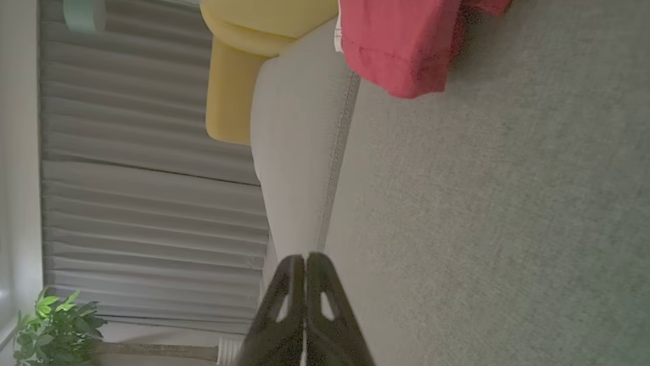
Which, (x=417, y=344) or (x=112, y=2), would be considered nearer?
(x=417, y=344)

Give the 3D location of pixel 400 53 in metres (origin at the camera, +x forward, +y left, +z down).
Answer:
(0.227, -0.039, -0.066)

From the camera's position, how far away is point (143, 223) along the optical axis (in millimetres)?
3899

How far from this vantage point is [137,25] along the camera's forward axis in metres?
3.590

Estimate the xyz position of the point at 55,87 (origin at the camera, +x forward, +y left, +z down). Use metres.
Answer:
(3.528, 2.304, -0.816)

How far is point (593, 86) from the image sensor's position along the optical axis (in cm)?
15.3

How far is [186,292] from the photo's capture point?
4134 millimetres

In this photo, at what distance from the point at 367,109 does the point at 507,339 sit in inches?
9.89

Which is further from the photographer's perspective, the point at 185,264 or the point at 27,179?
the point at 185,264

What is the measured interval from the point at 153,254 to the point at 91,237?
1.918ft

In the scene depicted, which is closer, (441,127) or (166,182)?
(441,127)

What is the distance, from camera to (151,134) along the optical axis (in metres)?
3.776

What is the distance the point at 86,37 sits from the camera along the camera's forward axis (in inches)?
138.60

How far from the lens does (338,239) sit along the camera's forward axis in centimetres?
39.4

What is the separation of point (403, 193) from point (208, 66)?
150.02 inches

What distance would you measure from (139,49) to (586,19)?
13.139 feet

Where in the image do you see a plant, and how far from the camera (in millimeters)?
(54, 337), 3122 millimeters

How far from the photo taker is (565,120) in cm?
16.1
